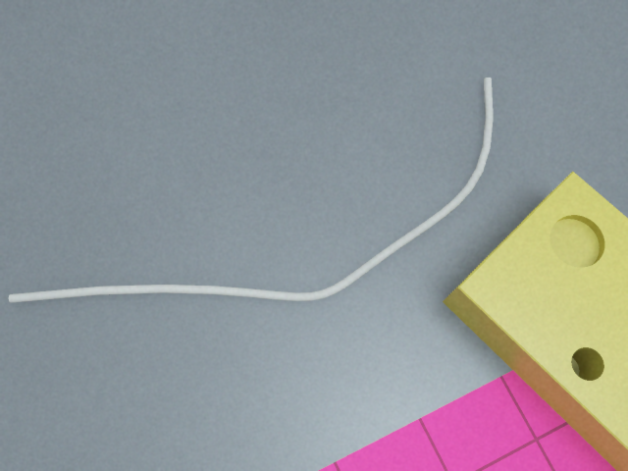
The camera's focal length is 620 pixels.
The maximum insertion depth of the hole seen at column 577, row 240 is 4 mm.
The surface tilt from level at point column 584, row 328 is 0°.
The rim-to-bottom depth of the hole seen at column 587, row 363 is 20 mm.
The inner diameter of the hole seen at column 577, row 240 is 19 mm.
